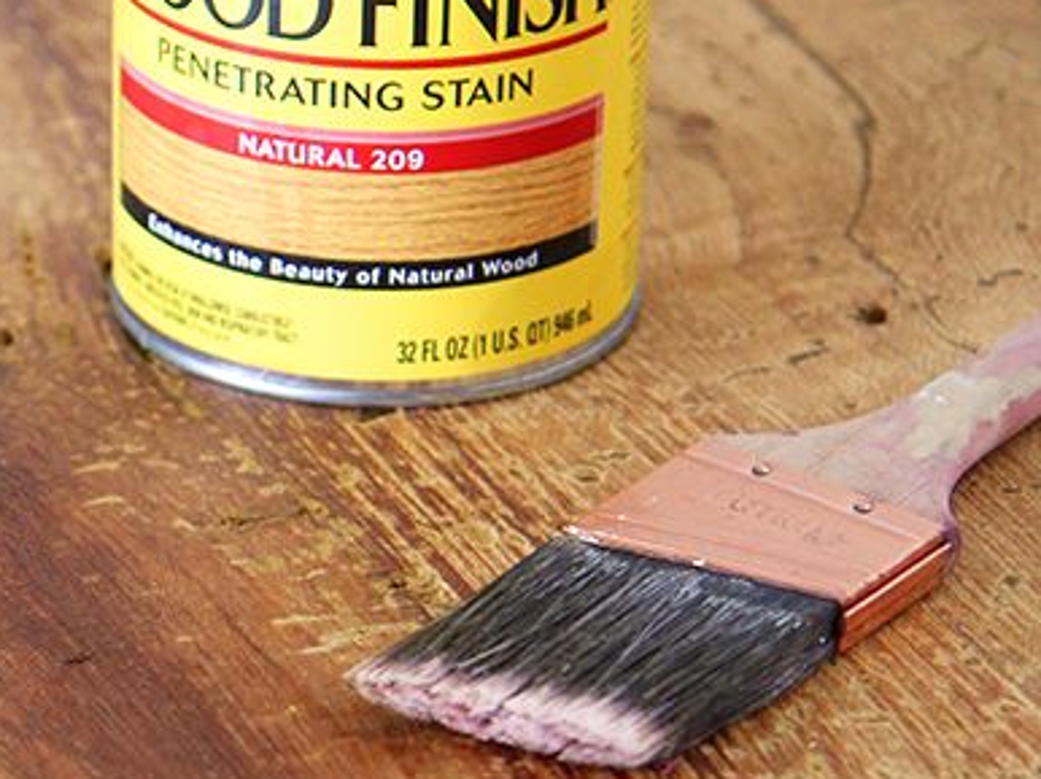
Size-wise, of the copper ferrule at pixel (778, 532) and the brush bristles at pixel (602, 653), the bigger one is the brush bristles.
The copper ferrule at pixel (778, 532) appears at a camera distance of 0.900 metres.
